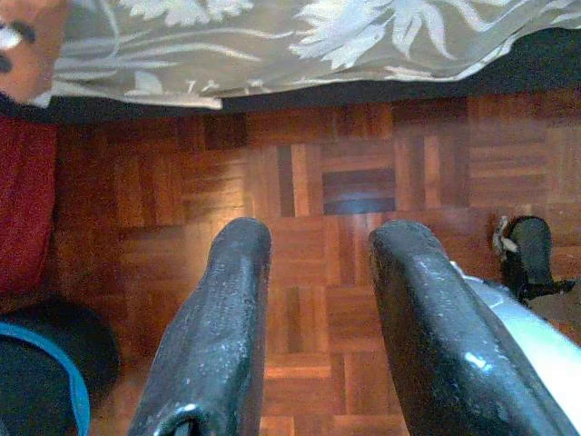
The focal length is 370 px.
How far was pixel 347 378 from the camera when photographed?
2.288ft

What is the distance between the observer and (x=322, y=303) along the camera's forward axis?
682mm

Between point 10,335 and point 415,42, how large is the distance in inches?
24.11

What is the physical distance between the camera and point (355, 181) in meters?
0.655

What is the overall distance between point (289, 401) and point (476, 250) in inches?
18.01

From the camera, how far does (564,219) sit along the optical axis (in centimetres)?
63.5

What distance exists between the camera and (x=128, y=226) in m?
0.695

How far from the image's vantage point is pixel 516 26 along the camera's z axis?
32.0cm

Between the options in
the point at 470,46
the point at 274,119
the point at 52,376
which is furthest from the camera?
the point at 274,119

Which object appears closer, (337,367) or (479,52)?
(479,52)

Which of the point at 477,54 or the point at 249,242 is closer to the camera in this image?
the point at 249,242

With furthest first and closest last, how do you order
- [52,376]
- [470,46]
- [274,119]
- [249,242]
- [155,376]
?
[274,119] → [52,376] → [470,46] → [249,242] → [155,376]

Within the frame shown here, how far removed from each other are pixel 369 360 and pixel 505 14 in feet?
1.938

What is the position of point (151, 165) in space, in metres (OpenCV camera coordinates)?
(-0.259, -0.093, 0.676)

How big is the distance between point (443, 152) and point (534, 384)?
649 mm

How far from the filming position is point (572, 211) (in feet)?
2.076

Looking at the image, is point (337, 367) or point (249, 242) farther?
point (337, 367)

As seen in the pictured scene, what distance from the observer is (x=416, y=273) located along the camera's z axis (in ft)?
0.233

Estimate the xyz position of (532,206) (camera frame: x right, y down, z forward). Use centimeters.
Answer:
(42.9, -1.7, 63.9)

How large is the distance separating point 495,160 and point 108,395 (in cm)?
87.2

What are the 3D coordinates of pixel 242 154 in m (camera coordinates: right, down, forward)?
(-0.087, -0.111, 0.661)

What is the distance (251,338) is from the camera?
59 millimetres

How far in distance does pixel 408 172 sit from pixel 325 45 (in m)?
0.384
